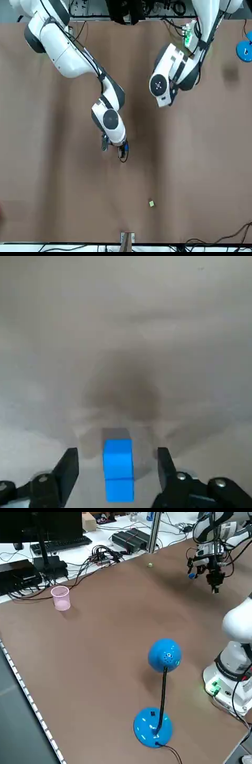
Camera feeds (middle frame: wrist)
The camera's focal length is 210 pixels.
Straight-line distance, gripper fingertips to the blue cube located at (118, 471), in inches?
Approximately 0.7 inches.
